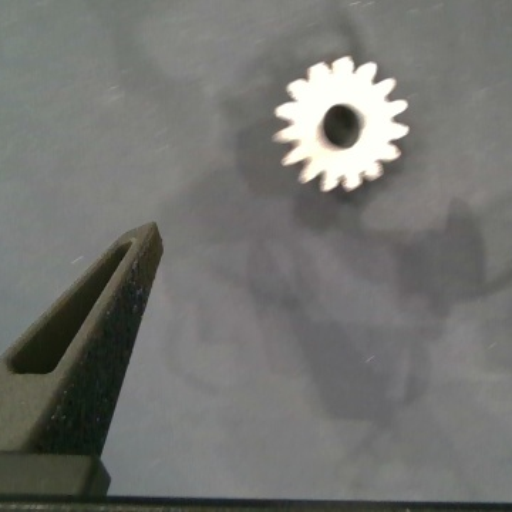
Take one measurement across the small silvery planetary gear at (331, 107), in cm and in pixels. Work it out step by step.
Actual size ≈ 4.1 cm
Opposite edges: (311, 67), (367, 179)
Size in pixels = √((367 - 311)² + (179 - 67)²) = 125 px
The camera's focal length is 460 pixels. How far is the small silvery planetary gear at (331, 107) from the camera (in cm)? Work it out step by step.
Depth = focal length · actual size / size in pixels = 460 · 4.1 / 125 = 15.1 cm
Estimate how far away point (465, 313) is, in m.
0.206
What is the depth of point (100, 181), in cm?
17.8
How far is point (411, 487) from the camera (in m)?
0.238
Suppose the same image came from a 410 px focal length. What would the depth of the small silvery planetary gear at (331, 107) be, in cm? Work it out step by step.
Depth = focal length · actual size / size in pixels = 410 · 4.1 / 125 = 13.4 cm
